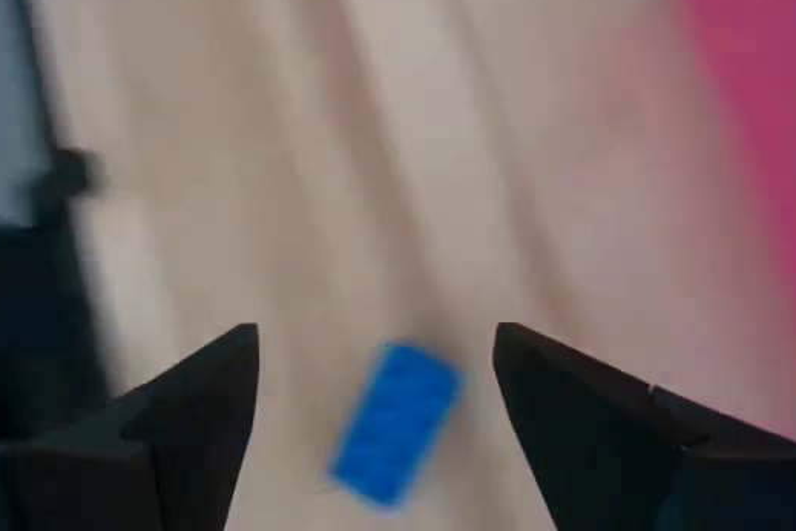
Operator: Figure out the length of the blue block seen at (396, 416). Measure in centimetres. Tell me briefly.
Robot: The length of the blue block seen at (396, 416) is about 6.6 cm.
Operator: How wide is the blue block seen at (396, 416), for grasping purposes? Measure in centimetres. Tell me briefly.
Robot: To grasp the blue block seen at (396, 416), the gripper must open about 3.4 cm.
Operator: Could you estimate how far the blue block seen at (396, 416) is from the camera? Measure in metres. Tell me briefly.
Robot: The blue block seen at (396, 416) sits 0.197 m from the camera.
